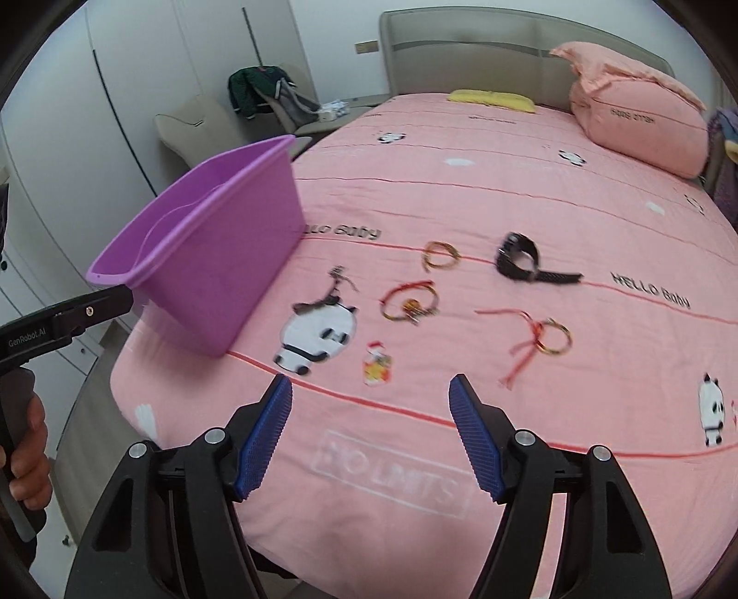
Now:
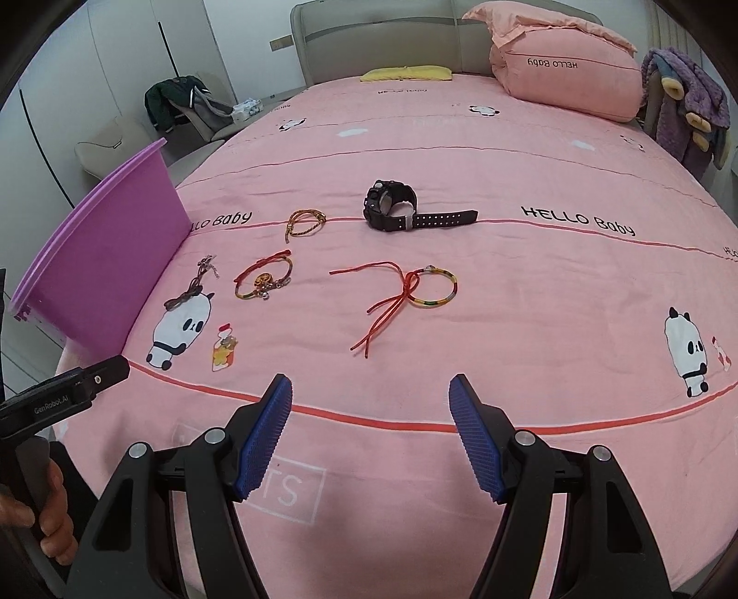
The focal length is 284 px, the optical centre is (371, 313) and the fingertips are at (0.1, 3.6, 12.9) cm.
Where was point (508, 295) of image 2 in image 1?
[603, 351]
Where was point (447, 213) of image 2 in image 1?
[562, 273]
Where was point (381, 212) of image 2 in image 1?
[514, 264]
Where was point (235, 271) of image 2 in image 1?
[375, 289]
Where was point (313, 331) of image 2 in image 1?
[466, 361]
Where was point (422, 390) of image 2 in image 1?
[547, 419]
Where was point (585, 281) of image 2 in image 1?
[652, 347]
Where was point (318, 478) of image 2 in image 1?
[472, 480]
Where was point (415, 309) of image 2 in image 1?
[542, 355]
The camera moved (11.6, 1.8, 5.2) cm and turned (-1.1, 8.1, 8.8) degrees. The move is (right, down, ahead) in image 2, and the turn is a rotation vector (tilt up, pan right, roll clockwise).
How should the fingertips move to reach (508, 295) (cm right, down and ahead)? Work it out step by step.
Match in image 1: (603, 351)
Lens distortion: too large to triangulate
Depth ≈ 23.6 cm
Right of the camera ≈ 12.4 cm
Down from the camera ≈ -1.7 cm
Offset = (right, down, depth) − fingertips = (12.4, -1.7, 23.6) − (0.1, 3.6, 12.9) = (12.3, -5.3, 10.7) cm
Would the fingertips close on that exact spot? no
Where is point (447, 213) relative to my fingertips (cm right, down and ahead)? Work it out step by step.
Match in image 1: (562, 273)
Lens distortion: too large to triangulate
Depth ≈ 30.1 cm
Right of the camera ≈ 8.7 cm
Down from the camera ≈ -11.5 cm
Offset = (right, down, depth) − fingertips = (8.7, -11.5, 30.1) − (0.1, 3.6, 12.9) = (8.6, -15.1, 17.2) cm
Would the fingertips close on that exact spot? no
